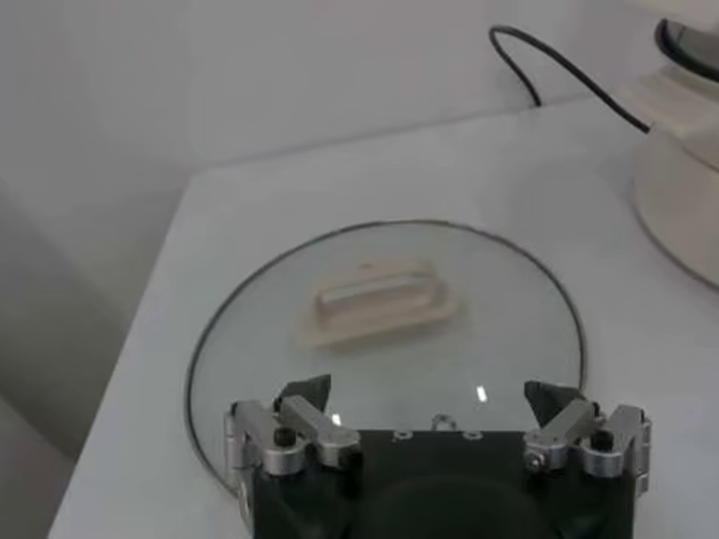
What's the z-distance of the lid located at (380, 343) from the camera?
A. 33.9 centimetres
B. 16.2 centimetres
A
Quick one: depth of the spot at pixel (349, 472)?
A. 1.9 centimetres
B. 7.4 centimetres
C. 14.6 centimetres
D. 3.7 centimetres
C
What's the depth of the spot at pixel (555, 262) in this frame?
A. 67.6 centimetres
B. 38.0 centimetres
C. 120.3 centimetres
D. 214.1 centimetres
B
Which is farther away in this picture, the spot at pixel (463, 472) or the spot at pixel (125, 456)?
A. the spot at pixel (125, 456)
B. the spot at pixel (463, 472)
A
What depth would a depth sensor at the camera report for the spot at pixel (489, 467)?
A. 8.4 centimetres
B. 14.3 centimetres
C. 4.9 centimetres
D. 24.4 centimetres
B
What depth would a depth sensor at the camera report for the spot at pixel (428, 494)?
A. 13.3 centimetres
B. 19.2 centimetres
A
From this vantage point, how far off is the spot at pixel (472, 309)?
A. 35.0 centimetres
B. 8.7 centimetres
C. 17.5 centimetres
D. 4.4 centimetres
A
